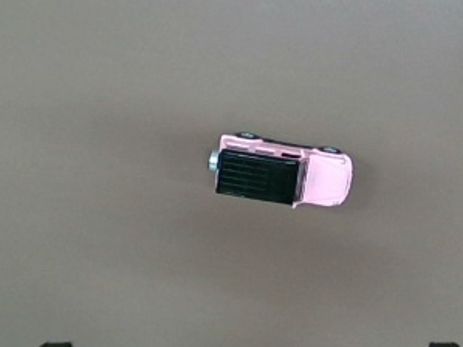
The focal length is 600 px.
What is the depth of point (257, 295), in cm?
61.2
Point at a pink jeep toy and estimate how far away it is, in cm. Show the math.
Position in the image: (257, 168)
Endpoints: (209, 159), (350, 183)
Size in the image = sqrt((350 - 209)^2 + (183 - 159)^2) = 143 px
True size: about 13.0 cm
Distance from the camera = focal length * true size / size in the image = 600 * 13.0 / 143 = 54.5 cm
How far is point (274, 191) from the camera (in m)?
0.538
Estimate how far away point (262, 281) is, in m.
0.609
